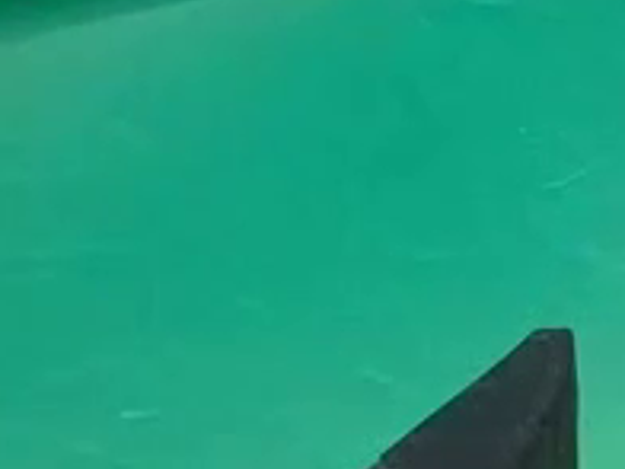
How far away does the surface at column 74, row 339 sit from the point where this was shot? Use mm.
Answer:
around 286 millimetres
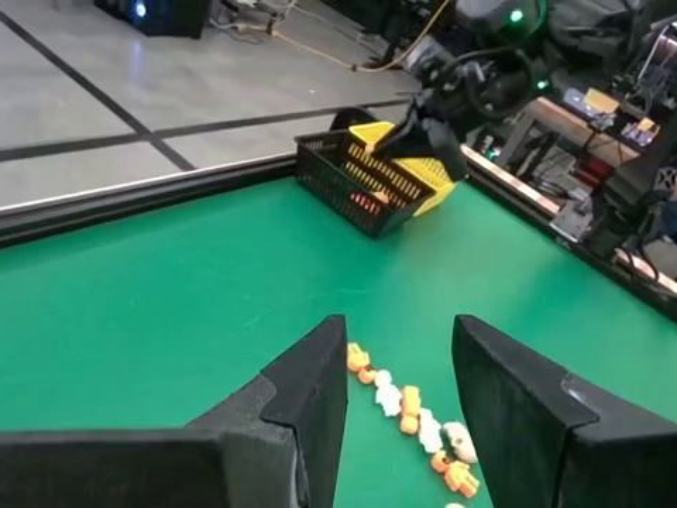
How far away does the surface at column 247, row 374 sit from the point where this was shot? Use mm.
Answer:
around 328 millimetres
